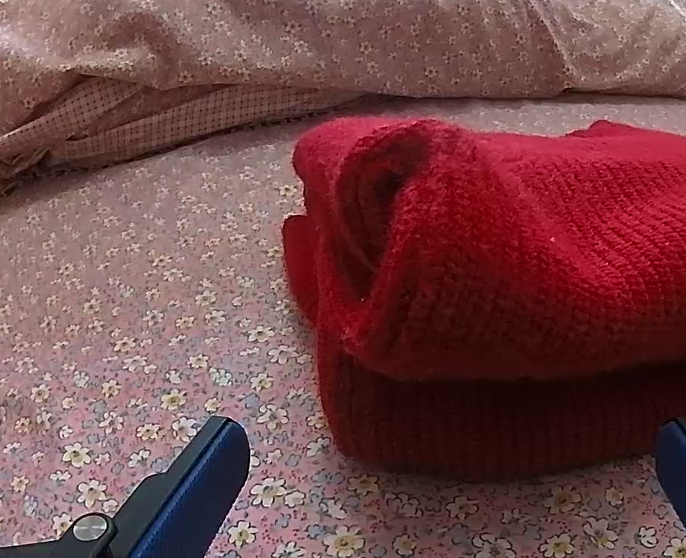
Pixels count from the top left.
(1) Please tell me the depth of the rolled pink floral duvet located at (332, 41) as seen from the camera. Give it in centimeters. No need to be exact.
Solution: around 39 centimeters
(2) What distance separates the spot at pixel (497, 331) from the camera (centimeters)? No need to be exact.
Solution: around 10 centimeters
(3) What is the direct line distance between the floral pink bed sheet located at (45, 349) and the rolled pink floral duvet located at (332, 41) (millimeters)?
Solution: around 318 millimeters
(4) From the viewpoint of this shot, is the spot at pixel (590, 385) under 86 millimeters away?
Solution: nope
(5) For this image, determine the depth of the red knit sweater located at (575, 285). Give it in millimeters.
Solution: around 100 millimeters
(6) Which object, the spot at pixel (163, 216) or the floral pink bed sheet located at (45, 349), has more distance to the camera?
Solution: the spot at pixel (163, 216)
